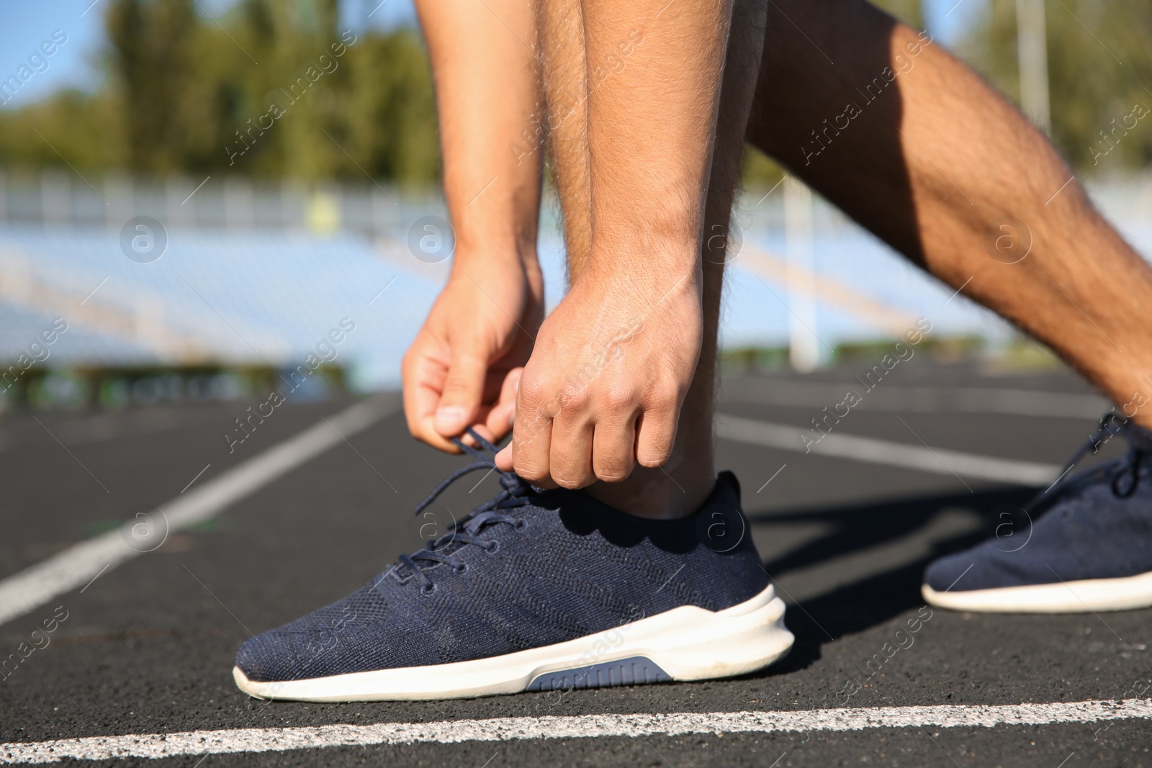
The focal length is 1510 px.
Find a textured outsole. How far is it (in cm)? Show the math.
Location: (574, 658)
Opposite edges: (247, 691), (790, 635)
Apparent size = √((790 − 247)² + (691 − 635)²) = 546 px
Real size ≈ 29.3 cm
Depth = focal length × real size / apparent size = 1510 × 29.3 / 546 = 81.0 cm
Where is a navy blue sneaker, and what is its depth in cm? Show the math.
Location: (537, 604)
Opposite edges: (237, 654), (763, 571)
Apparent size = √((763 − 237)² + (654 − 571)²) = 533 px
Real size ≈ 28.5 cm
Depth = focal length × real size / apparent size = 1510 × 28.5 / 533 = 80.7 cm
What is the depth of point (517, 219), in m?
0.947
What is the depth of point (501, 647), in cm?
80.4
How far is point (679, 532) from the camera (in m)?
0.822
